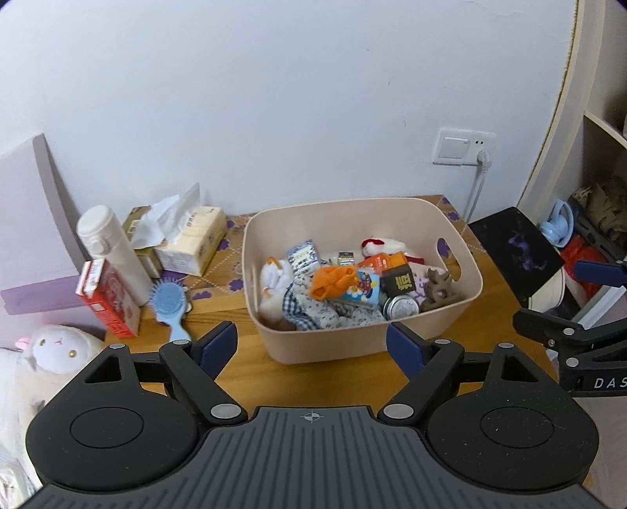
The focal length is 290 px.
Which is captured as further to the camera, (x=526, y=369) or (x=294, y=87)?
(x=294, y=87)

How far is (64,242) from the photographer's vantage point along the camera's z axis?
40.7 cm

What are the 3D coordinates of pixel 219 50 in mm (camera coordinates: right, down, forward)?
(-135, -306, 326)

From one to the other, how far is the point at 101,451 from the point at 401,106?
570 millimetres

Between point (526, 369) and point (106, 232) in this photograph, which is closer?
point (526, 369)

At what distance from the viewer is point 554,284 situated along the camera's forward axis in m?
0.564

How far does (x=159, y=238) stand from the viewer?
425 millimetres

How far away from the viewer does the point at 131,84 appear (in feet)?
1.039

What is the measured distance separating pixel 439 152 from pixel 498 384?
1.947 ft

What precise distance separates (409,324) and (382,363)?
0.104 metres

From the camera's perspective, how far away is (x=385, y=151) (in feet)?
1.734

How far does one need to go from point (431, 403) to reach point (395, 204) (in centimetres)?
39.8

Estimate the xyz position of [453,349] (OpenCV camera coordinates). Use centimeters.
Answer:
(5.0, 3.1, 9.2)

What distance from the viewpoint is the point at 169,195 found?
485mm

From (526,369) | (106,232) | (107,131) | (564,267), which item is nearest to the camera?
(526,369)

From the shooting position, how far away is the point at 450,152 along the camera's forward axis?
55.2 cm

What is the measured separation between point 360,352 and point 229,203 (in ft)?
1.190

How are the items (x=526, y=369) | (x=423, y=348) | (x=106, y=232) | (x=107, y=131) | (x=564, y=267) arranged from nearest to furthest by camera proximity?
(x=526, y=369) < (x=423, y=348) < (x=106, y=232) < (x=107, y=131) < (x=564, y=267)

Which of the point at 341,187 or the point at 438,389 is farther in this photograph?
the point at 341,187

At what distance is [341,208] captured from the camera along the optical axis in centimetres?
42.3

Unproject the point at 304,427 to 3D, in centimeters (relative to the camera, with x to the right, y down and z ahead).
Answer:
(-0.2, 3.6, 5.6)

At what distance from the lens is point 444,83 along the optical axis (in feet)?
1.427

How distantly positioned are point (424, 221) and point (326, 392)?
29.6 centimetres
